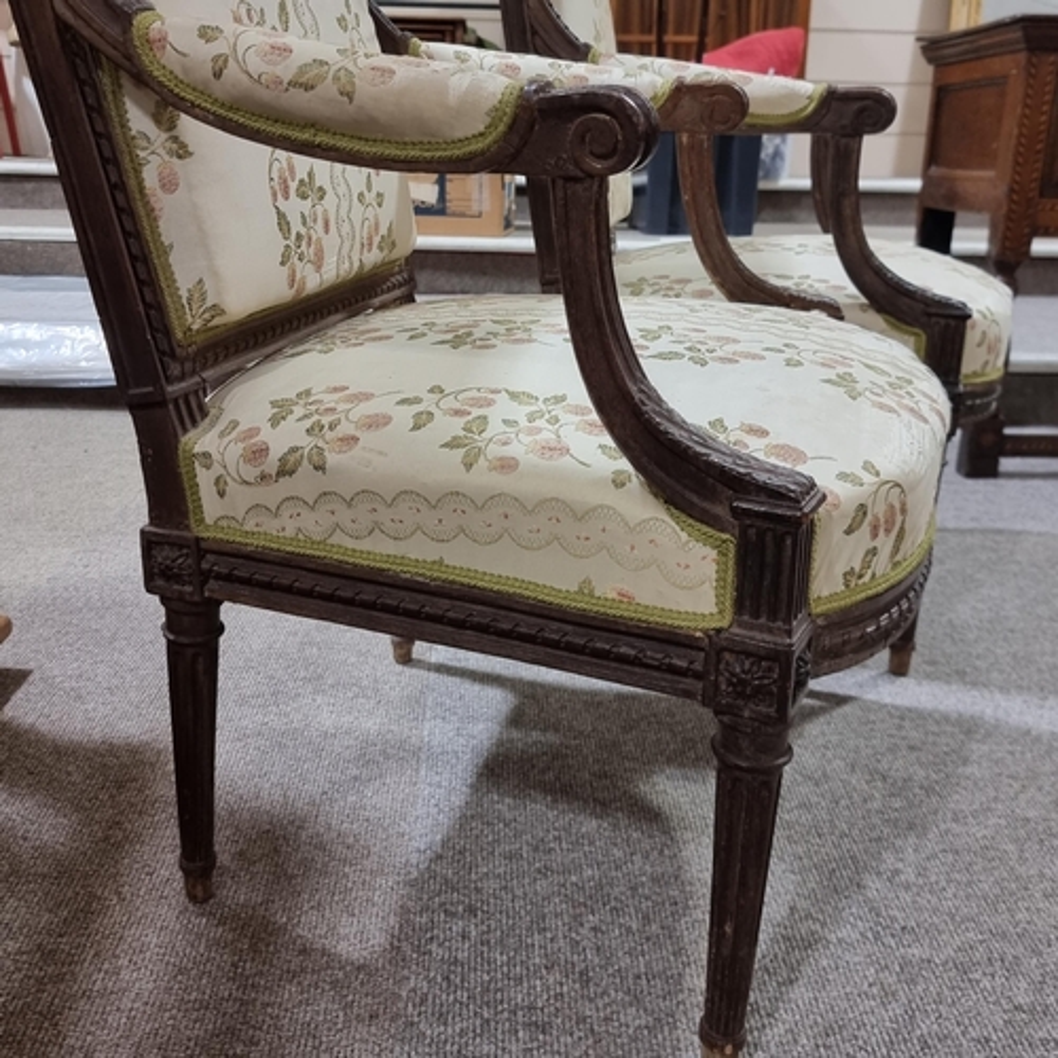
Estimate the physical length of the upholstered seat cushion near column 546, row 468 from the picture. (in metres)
0.55 m
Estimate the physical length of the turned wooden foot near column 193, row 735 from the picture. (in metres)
0.25 m
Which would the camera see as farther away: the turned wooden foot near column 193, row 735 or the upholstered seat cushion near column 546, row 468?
the turned wooden foot
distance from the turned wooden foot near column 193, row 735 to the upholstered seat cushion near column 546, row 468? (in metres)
0.43 m
